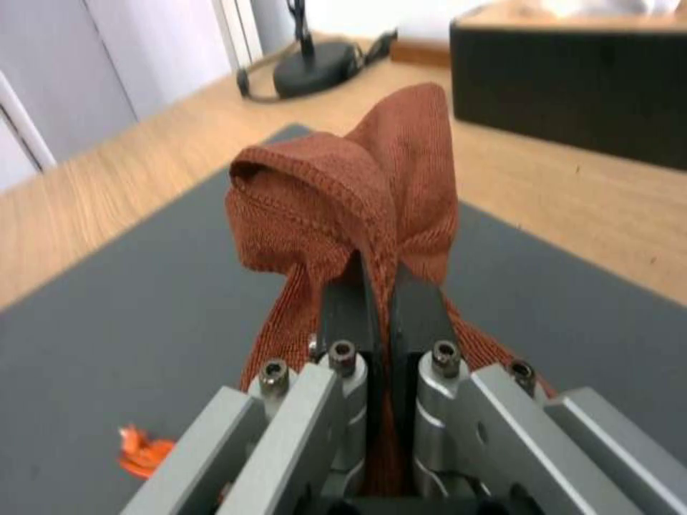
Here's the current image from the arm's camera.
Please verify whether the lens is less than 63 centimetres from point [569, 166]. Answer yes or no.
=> yes
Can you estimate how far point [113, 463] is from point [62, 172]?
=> I'd say 538 millimetres.
